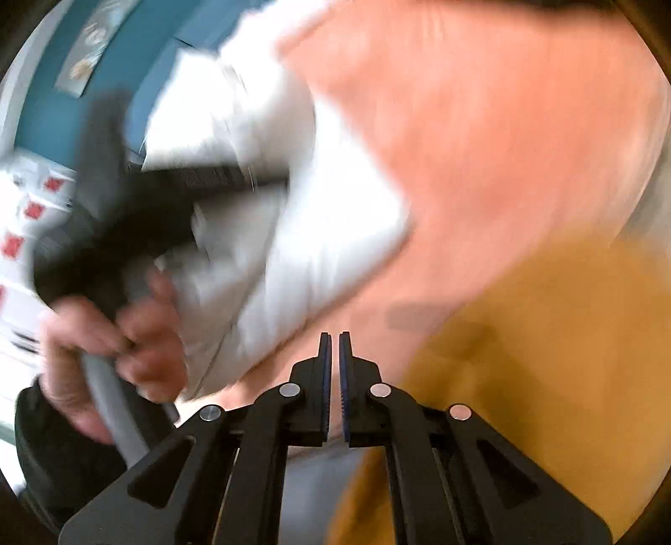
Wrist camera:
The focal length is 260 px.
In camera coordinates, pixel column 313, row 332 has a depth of 20.9 centimeters.
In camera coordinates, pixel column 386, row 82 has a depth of 23.5 centimeters.
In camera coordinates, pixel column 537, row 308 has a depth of 10.8 centimeters.
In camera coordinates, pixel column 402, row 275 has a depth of 17.1 centimeters.
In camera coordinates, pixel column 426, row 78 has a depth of 20.0 centimeters.
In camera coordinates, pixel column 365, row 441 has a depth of 6.6 centimeters.
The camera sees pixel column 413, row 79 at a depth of 21.0 centimeters.
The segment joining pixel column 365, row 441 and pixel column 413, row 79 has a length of 30.4 centimeters.
